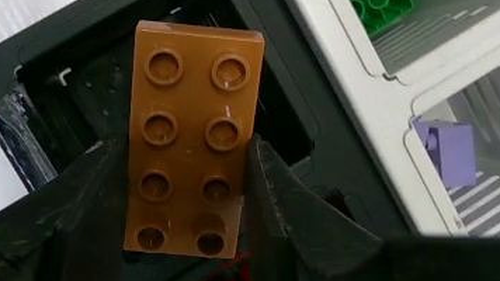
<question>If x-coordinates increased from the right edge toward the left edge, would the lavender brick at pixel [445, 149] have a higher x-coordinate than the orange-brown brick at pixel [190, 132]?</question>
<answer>No</answer>
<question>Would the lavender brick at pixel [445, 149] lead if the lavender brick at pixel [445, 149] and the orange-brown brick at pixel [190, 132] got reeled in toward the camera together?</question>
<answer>No</answer>
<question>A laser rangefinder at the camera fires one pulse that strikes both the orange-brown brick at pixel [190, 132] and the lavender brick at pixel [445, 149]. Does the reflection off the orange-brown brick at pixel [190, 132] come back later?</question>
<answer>No</answer>
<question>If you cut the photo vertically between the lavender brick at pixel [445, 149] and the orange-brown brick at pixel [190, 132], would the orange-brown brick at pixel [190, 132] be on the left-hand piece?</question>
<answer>Yes</answer>
